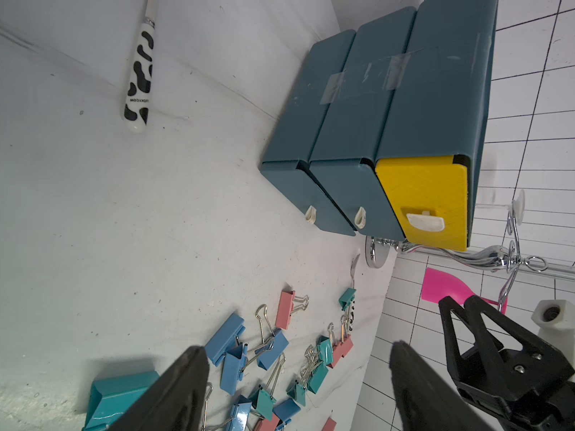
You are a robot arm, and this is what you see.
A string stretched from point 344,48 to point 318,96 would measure 7.6 cm.
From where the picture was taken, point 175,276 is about 24.5 cm away.
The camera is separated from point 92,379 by 19.9 cm.
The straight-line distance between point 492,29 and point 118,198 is 35.4 cm.
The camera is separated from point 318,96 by 30.0 cm.
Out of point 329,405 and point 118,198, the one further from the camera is point 329,405.
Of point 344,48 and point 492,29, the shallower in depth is point 492,29.
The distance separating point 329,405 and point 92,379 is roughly 52.5 cm.
